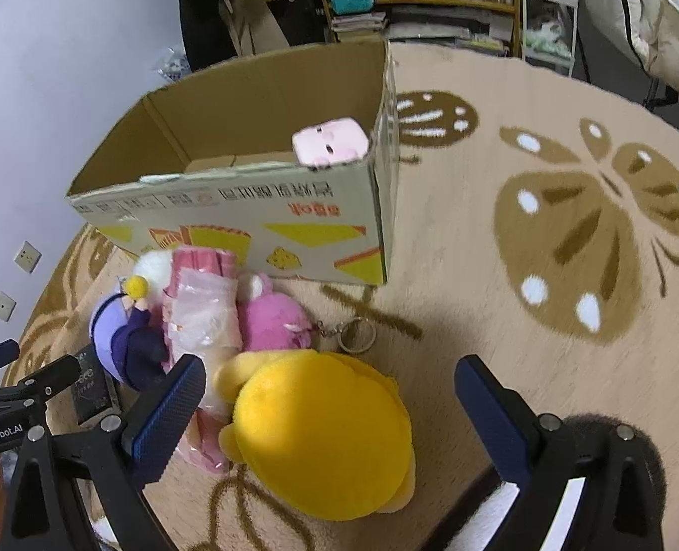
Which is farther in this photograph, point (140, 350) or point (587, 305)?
point (587, 305)

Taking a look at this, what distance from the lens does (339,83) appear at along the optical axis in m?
0.211

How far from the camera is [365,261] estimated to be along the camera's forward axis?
179 mm

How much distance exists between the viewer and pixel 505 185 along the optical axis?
22.4 cm

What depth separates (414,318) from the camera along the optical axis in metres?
0.188

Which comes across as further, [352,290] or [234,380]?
[352,290]

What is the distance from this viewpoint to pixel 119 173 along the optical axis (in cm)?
22.1

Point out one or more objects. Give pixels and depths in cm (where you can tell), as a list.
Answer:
- pink plush (277, 318): 15.7 cm
- pale pink toy (332, 143): 20.0 cm
- yellow plush (327, 434): 11.1 cm
- box (251, 208): 14.7 cm
- thin metal key ring (357, 336)
- pink bag (204, 318): 13.3 cm

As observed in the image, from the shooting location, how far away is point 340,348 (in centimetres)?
18.9

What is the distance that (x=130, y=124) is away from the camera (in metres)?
0.221

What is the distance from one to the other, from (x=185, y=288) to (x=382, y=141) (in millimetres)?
112

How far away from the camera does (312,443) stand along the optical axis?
0.108 metres

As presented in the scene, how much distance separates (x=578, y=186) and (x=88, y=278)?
53.4 centimetres

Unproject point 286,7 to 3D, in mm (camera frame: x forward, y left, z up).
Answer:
(816, 190, 997)

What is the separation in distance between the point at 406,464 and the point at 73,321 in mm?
334

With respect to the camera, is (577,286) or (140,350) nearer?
(140,350)

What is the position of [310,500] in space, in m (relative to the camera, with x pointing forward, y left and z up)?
(0.101, 0.011, -0.091)

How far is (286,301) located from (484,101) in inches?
12.43
